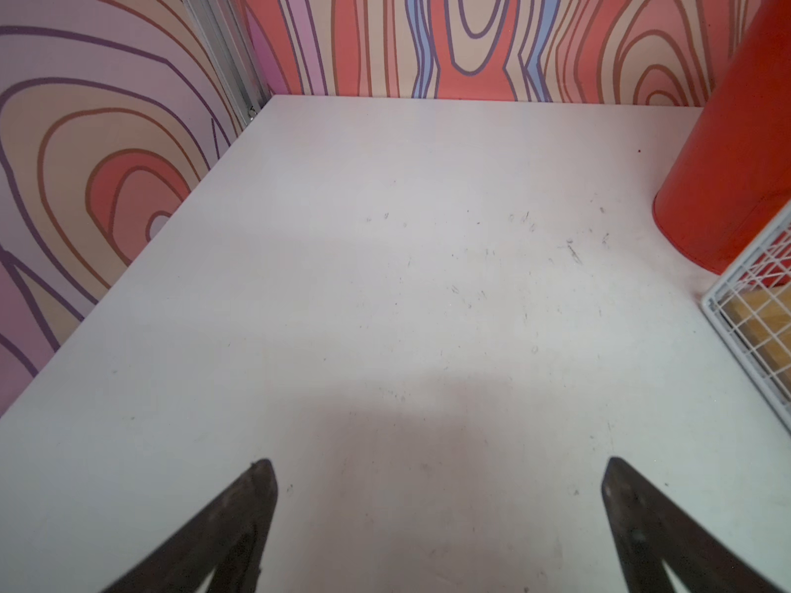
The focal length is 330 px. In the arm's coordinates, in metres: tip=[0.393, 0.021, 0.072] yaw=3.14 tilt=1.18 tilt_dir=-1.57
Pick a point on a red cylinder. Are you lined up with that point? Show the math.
Red cylinder: pixel (762, 129)
Going straight down, the gripper lands at: (438, 520)
Offset right in the image ≈ 0.163 m
Offset up in the image ≈ 0.139 m
Image right, in the arm's axes = (cos(yaw), sin(yaw)) = (cos(3.14), sin(3.14)) = (-1.000, 0.002)
Image up, in the arm's axes = (-sin(yaw), cos(yaw)) = (-0.002, -1.000)
Move = offset right × image right + offset up × image up = 0.163 × (-1.000, 0.002) + 0.139 × (-0.002, -1.000) = (-0.163, -0.139) m
Target = tip + move = (0.393, 0.021) + (-0.163, -0.139) = (0.230, -0.118) m
Length of the move = √((-0.163)² + (-0.139)²) = 0.214 m
Lined up (within 0.02 m)? 0.214 ≥ 0.02, so no
